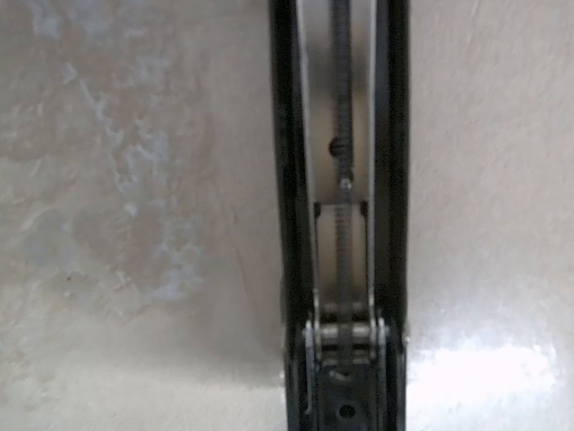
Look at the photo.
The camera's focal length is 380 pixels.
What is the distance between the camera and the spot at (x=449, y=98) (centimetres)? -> 8.5 cm
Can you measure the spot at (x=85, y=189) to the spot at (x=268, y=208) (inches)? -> 1.8 in
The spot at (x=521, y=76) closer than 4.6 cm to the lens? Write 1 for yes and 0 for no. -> 0
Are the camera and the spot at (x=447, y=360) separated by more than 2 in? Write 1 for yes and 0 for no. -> 1
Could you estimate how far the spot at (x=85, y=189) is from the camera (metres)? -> 0.104 m
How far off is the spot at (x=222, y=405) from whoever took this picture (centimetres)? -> 11.3 cm
